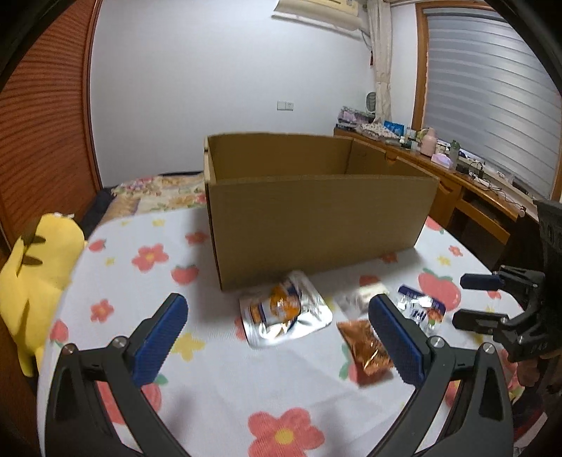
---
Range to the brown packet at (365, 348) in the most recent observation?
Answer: 158 mm.
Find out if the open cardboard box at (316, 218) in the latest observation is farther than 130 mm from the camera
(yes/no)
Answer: Yes.
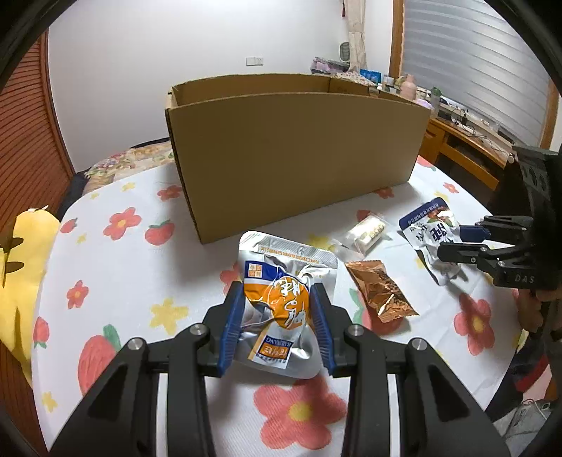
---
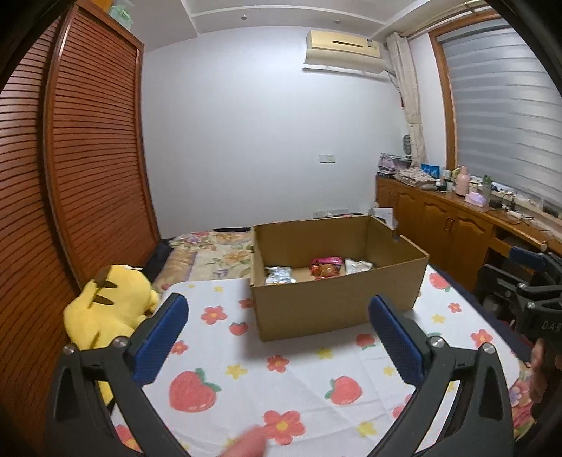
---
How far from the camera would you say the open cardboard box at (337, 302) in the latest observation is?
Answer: 307 mm.
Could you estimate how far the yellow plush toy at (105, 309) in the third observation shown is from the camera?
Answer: 463 mm.
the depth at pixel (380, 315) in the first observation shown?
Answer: 91 mm.
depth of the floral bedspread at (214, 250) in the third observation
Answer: 1241 mm.
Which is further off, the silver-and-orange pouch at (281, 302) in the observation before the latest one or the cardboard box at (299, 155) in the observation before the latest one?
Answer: The cardboard box.
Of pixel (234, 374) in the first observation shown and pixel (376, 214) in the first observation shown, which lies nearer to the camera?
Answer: Pixel (234, 374) in the first observation shown.
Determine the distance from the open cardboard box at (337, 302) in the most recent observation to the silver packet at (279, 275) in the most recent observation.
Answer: 197 mm.
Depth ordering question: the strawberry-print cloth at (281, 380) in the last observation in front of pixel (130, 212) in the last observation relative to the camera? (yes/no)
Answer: Yes.
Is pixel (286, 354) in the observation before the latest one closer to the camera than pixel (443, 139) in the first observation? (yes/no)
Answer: Yes.
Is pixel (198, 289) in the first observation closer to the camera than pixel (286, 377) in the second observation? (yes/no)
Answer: No.
